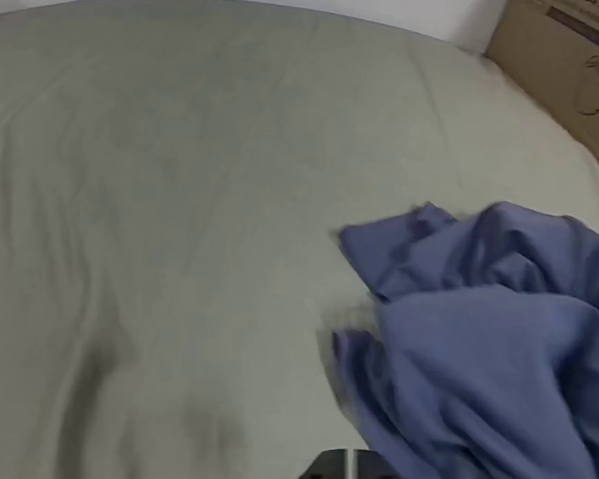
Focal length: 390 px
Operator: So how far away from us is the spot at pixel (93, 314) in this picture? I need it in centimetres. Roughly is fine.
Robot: approximately 21 cm
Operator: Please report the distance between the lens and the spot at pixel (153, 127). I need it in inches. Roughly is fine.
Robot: approximately 14 in
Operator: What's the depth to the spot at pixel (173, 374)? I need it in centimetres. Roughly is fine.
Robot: approximately 19 cm
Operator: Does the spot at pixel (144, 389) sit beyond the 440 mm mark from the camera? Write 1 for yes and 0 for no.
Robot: 0
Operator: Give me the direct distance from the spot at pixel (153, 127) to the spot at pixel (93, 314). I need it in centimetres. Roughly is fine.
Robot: approximately 21 cm
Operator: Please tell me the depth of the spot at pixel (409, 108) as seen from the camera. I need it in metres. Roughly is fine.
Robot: approximately 0.50 m
